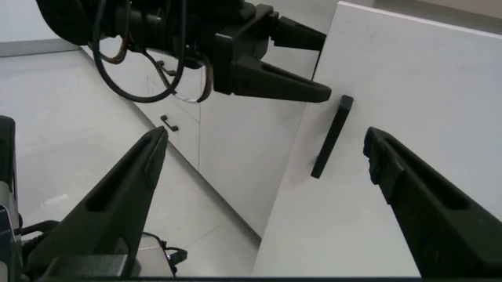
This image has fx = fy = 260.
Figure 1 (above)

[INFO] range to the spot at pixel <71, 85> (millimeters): 1429
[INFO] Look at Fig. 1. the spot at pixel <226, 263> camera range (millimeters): 782
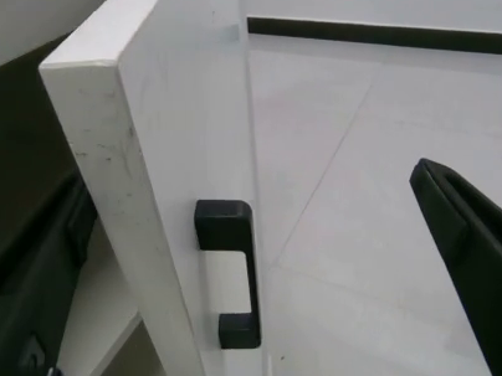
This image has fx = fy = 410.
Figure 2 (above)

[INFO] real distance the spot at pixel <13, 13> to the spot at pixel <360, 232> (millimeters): 899
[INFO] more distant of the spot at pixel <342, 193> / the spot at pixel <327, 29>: spot at pixel <327, 29>
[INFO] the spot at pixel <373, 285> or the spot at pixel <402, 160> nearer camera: spot at pixel <373, 285>
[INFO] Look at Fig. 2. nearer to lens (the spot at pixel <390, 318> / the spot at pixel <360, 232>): spot at pixel <390, 318>
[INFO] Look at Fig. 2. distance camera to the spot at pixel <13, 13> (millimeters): 253
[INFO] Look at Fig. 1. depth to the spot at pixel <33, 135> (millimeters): 1115
